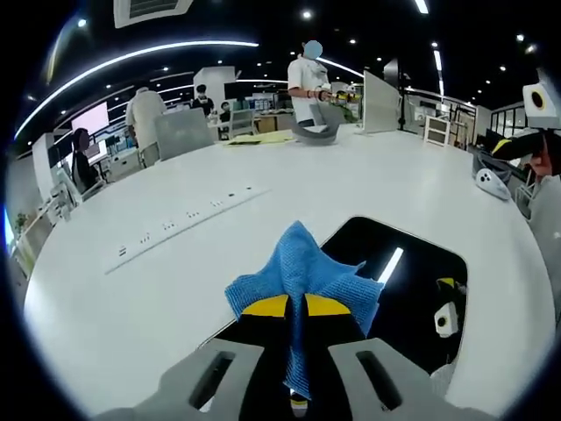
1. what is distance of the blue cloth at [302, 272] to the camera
Roughly 13.0 cm.
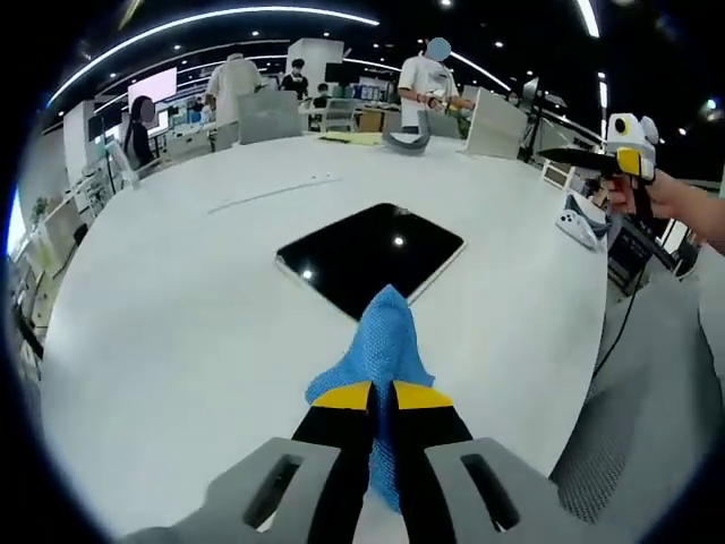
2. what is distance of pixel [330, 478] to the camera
Roughly 4.5 cm.
